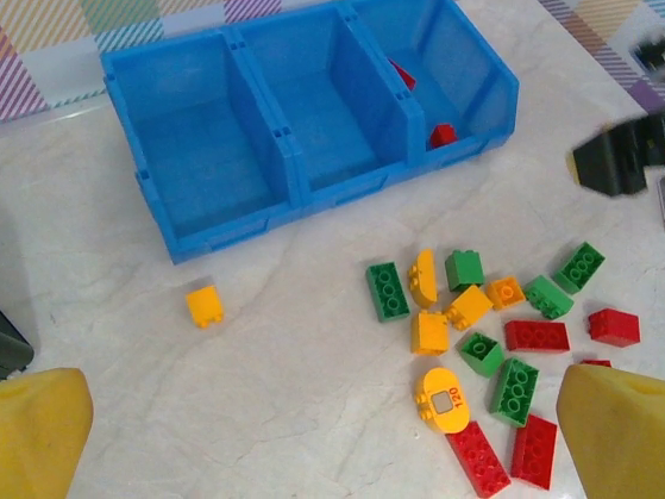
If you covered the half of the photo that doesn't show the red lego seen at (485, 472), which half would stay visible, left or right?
Right.
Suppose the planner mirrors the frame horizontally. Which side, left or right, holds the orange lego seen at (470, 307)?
Left.
